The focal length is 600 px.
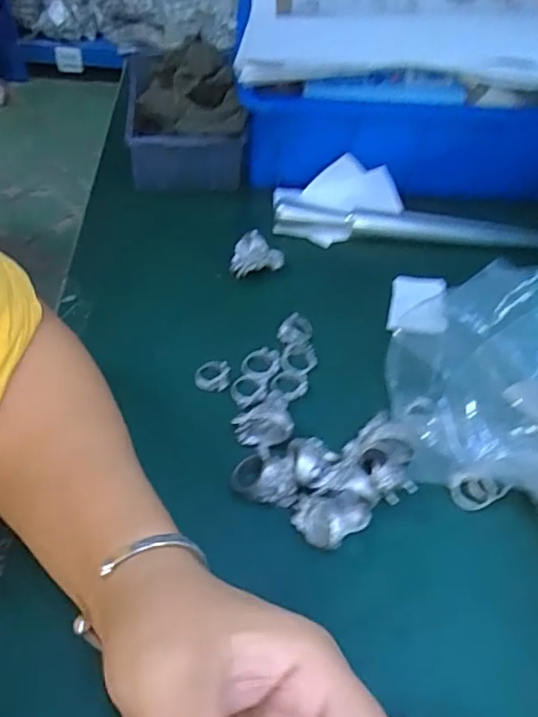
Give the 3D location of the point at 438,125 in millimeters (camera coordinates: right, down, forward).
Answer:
(127, -178, 481)

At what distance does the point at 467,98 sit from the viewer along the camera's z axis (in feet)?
1.525

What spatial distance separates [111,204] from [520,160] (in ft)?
1.085

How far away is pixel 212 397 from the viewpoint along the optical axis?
39.1cm

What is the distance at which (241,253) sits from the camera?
0.450 metres

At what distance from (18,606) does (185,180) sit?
356 millimetres

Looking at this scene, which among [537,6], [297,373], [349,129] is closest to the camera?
[297,373]

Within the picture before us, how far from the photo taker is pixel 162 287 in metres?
0.452

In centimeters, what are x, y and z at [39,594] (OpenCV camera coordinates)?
(-12.0, 12.3, 29.8)

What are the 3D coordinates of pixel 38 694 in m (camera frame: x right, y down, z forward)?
(-0.115, 0.166, 0.280)

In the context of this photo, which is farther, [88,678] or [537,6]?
[537,6]

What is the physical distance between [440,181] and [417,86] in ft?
0.266

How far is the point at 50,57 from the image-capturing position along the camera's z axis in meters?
2.166

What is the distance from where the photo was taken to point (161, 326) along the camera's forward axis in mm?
426

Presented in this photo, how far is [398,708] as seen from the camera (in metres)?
0.289

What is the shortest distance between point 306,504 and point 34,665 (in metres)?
0.163

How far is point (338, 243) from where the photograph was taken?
0.492m

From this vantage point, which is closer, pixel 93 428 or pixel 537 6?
pixel 93 428

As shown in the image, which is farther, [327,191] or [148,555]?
[327,191]

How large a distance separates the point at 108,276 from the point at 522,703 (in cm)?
37.1

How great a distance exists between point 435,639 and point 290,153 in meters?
0.367

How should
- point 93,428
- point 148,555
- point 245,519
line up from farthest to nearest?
point 245,519 → point 93,428 → point 148,555

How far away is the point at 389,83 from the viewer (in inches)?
18.11
